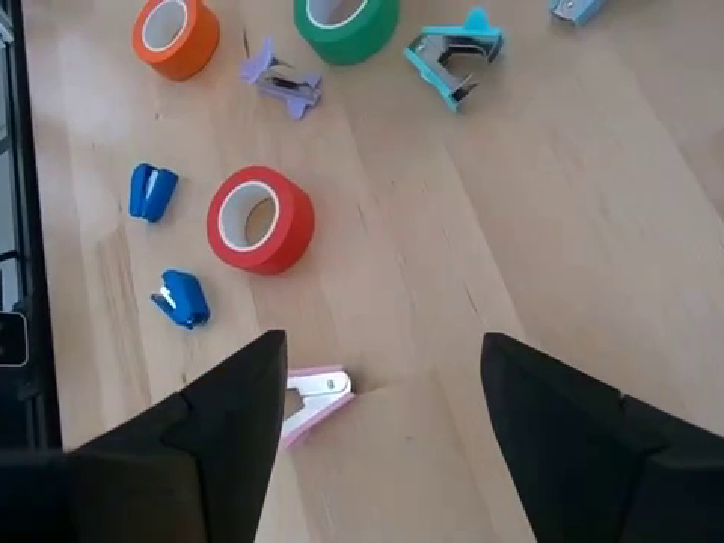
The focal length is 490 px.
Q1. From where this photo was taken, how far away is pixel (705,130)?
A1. 22.3 cm

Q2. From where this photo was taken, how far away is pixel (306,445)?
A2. 27.0 cm

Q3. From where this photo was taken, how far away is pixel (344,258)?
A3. 28.3 cm

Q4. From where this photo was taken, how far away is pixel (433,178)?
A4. 27.0 cm

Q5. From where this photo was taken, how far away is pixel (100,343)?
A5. 35.0 cm

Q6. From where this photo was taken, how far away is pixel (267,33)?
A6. 34.0 cm

